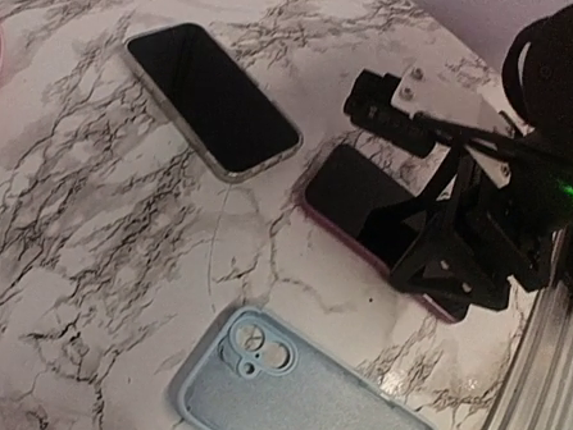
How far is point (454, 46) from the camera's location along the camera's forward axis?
20.00 inches

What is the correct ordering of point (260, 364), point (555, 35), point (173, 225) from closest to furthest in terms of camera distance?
point (555, 35) → point (260, 364) → point (173, 225)

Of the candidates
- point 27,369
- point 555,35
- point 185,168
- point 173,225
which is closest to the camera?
point 555,35

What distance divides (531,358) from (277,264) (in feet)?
0.741

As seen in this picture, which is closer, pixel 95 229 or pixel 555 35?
pixel 555 35

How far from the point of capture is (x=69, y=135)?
0.859 feet

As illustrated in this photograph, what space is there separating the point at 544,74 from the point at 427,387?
0.209m

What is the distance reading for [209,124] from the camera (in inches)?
11.43

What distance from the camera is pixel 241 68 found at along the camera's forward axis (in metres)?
0.327

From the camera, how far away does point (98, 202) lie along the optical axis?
9.68 inches

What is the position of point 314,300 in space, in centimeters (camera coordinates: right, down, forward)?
(1.7, 5.2, 26.3)

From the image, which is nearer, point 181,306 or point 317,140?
point 181,306

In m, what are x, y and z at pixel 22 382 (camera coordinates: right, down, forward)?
(-0.136, 0.083, 0.182)

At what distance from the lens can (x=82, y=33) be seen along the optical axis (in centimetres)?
31.1

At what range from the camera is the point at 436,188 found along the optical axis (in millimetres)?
300

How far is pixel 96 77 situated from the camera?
292 millimetres

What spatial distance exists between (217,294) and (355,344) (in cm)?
9.0

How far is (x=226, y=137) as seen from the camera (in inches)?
11.42

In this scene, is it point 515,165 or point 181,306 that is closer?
point 515,165

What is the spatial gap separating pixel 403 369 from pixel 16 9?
424 mm

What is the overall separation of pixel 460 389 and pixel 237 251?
0.587 ft

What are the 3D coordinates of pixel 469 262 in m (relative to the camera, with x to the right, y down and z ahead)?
(0.095, 0.024, 0.210)

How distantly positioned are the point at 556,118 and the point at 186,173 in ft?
0.717
